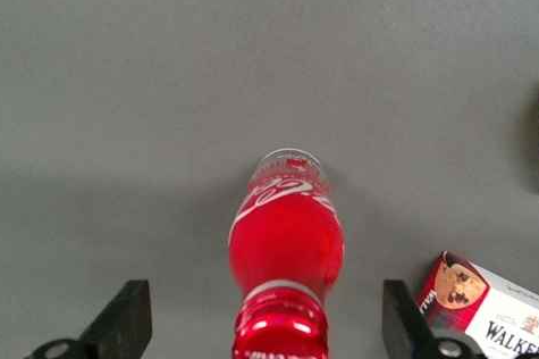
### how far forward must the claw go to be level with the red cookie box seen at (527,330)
117 mm

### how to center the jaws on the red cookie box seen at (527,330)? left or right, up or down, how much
163 mm right, 84 mm down

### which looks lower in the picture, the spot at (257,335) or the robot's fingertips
the spot at (257,335)

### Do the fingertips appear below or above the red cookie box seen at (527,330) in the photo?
above

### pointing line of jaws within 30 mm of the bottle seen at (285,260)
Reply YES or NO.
YES

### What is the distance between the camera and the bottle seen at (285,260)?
158 mm

